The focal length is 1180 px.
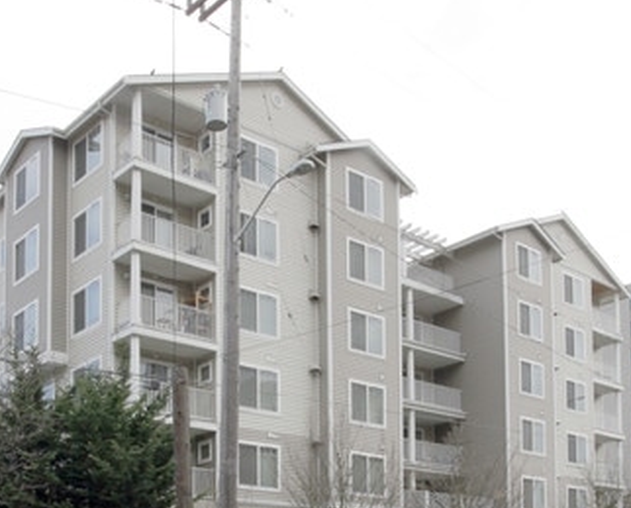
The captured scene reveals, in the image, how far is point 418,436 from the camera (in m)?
47.5

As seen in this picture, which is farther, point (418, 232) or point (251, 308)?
point (418, 232)

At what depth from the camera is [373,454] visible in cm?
3959

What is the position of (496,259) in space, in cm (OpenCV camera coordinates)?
(743, 26, 4889)

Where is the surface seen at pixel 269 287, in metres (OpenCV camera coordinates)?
(-1.50, 1.09, 38.28)

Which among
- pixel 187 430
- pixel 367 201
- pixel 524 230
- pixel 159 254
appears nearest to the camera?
pixel 187 430

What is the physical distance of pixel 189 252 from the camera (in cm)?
3658

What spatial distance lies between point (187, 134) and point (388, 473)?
41.7 feet

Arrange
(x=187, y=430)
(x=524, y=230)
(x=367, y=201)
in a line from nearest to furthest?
(x=187, y=430) → (x=367, y=201) → (x=524, y=230)

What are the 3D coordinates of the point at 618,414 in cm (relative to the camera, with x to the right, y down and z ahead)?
(1453, 774, 5714)

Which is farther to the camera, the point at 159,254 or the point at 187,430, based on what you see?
the point at 159,254

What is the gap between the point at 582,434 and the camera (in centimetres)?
5231

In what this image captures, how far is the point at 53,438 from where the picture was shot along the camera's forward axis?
93.1 ft

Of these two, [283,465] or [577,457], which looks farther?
[577,457]

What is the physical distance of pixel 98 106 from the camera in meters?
36.3

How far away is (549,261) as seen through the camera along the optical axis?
170 feet

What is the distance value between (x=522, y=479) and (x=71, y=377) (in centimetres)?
1944

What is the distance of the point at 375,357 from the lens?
41.2 meters

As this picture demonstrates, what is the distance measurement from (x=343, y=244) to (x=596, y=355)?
2216 centimetres

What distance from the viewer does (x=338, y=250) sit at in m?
40.9

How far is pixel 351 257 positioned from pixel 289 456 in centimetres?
788

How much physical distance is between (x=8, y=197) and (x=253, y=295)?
388 inches

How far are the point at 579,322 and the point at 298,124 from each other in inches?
758
